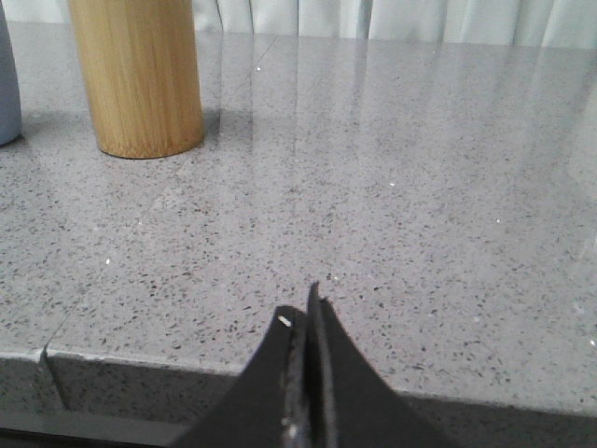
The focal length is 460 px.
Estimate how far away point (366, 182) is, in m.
0.312
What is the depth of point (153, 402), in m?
0.188
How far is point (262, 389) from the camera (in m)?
0.076
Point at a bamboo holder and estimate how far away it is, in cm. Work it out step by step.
Location: (137, 53)
Endpoints: (85, 81), (196, 70)
Span in pixels = √((196 - 85)² + (81 - 70)²) = 112 px
True span ≈ 7.5 cm
Distance = focal length × true span / span in pixels = 460 × 7.5 / 112 = 30.8 cm
